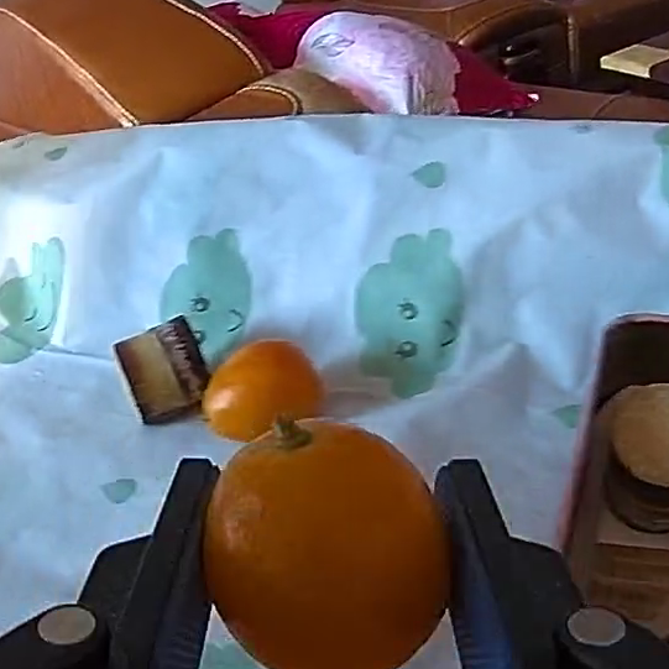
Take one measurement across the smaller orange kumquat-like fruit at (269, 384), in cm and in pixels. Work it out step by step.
Physical size ≈ 4.1 cm
Endpoints: (202, 410), (314, 368)
Size in pixels = √((314 - 202)² + (410 - 368)²) = 120 px
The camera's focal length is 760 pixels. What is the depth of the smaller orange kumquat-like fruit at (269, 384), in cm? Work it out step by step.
Distance from the camera = focal length · physical size / size in pixels = 760 · 4.1 / 120 = 26.0 cm
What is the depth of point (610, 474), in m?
0.197
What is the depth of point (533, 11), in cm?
204.2
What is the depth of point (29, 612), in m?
0.210
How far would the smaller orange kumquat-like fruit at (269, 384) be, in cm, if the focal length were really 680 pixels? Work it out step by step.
Distance from the camera = focal length · physical size / size in pixels = 680 · 4.1 / 120 = 23.2 cm
